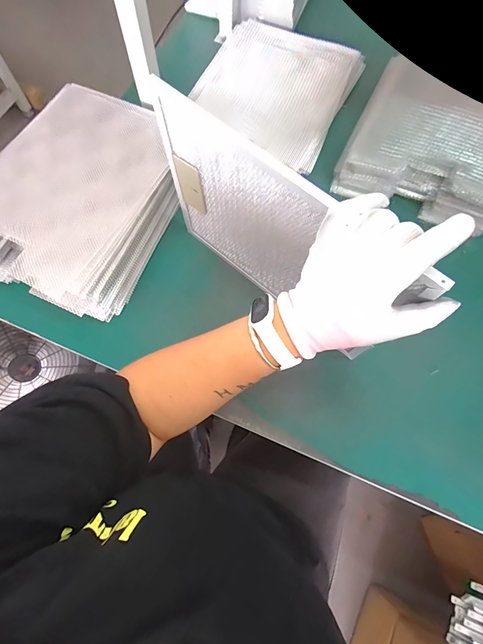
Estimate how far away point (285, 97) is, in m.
0.644
